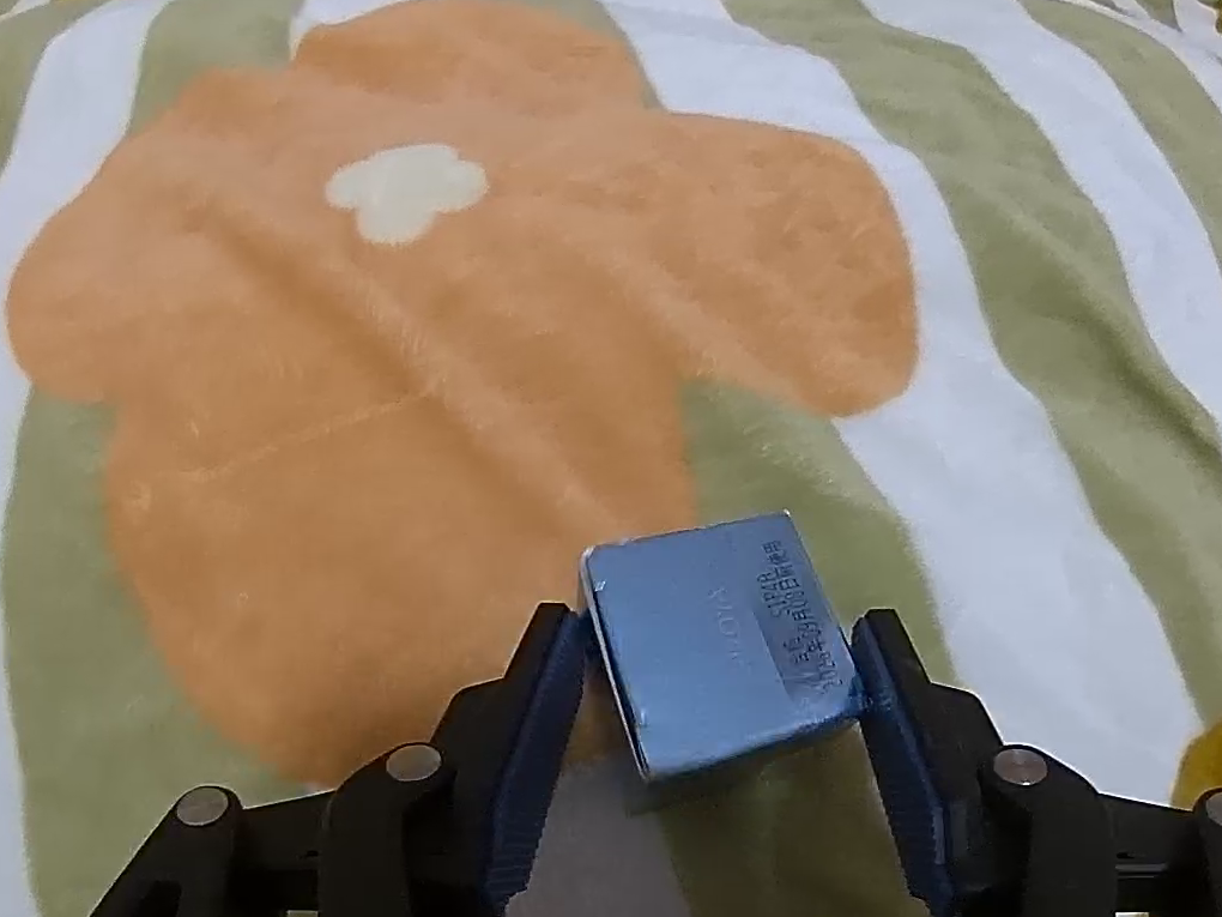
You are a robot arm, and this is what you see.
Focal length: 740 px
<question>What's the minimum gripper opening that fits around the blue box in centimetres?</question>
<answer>3 cm</answer>
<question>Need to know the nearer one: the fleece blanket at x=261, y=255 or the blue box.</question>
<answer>the blue box</answer>
